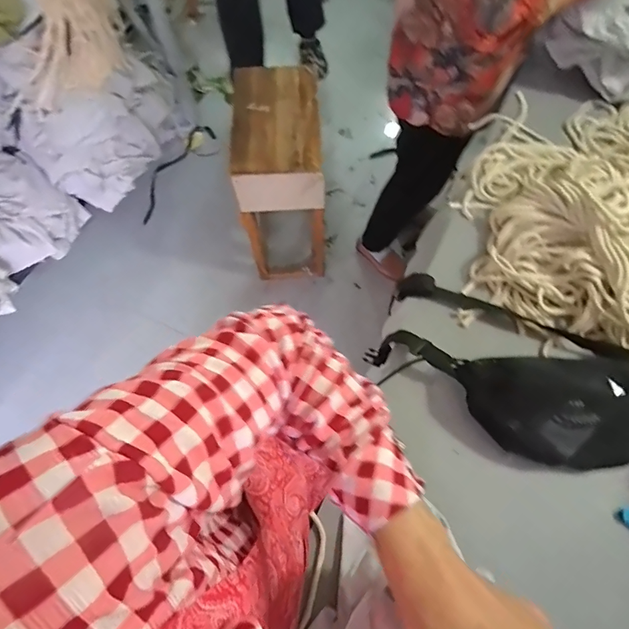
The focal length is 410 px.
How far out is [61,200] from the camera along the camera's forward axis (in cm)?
127.6

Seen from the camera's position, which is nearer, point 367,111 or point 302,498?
point 302,498

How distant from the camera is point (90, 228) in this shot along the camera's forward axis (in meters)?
1.534

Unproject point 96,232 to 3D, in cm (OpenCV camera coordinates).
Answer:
(-82.5, -30.6, 155.6)

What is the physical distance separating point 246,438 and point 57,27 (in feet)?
4.428

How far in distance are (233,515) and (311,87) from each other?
110.3 centimetres

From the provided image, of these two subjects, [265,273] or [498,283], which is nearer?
[498,283]

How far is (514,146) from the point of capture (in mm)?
727

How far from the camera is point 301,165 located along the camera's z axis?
39.78 inches

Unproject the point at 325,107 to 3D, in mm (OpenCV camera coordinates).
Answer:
(59, -1069, 2143)

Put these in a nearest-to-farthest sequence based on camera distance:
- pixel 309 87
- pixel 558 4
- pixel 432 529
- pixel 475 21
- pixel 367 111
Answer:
1. pixel 432 529
2. pixel 475 21
3. pixel 558 4
4. pixel 309 87
5. pixel 367 111

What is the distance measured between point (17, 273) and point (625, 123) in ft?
5.209

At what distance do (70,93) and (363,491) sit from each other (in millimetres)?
1440

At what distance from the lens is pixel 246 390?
0.778ft

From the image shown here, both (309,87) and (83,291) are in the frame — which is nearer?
(309,87)

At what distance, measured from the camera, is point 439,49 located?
29.47 inches

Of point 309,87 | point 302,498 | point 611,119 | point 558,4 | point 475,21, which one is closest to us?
point 302,498

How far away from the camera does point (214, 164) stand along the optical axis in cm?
175.0

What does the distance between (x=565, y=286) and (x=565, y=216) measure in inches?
3.88

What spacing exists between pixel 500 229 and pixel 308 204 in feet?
1.889

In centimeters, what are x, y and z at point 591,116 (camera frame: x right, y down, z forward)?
(50.5, -35.9, 75.4)

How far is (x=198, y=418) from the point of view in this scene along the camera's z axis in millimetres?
196

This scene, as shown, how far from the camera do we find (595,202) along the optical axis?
55.4 cm
